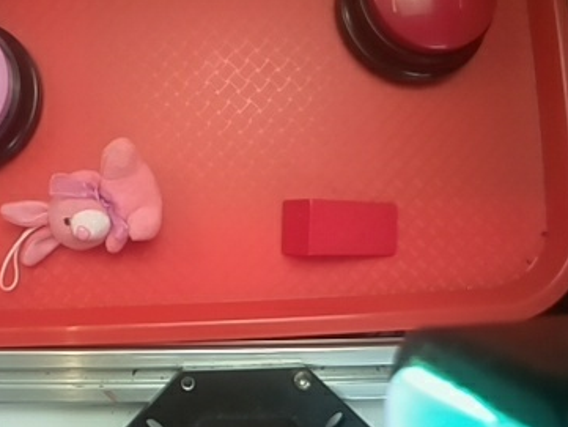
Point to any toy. column 92, row 211
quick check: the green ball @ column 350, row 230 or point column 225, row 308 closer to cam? This photo doesn't show any green ball.
